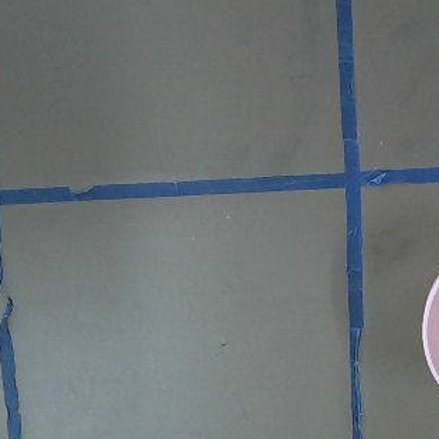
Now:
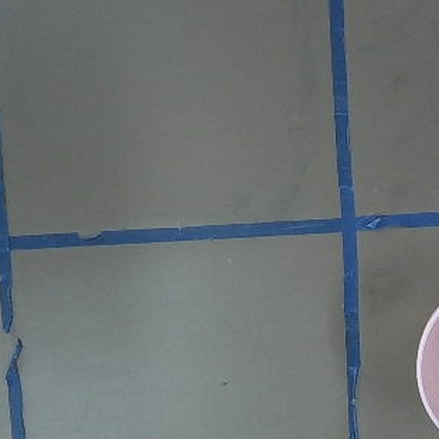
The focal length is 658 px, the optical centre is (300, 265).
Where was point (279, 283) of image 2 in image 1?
[280, 241]
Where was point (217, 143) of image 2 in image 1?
[214, 93]
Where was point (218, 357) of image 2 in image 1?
[216, 317]
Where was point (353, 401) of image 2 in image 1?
[355, 364]
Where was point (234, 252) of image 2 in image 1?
[232, 208]
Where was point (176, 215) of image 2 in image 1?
[171, 169]
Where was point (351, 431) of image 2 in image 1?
[354, 394]
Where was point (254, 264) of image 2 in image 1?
[253, 220]
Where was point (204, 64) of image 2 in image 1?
[201, 7]
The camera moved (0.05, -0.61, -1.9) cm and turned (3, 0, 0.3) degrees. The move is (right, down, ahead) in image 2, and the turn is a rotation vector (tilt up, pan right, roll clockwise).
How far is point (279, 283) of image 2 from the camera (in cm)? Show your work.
Same point in image 1: (280, 241)
Lens distortion: small
Without the rotation = (280, 241) rotated by (-3, 0, -0.3) degrees = (280, 276)
Disparity in y = 276 − 283 = -7 px, too small to triangulate
Depth ≈ 46.0 cm
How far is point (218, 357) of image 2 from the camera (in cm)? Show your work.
Same point in image 1: (216, 317)
Lens distortion: small
Without the rotation = (216, 317) rotated by (-3, 0, -0.3) degrees = (216, 352)
Disparity in y = 352 − 357 = -5 px, too small to triangulate
Depth ≈ 46.5 cm
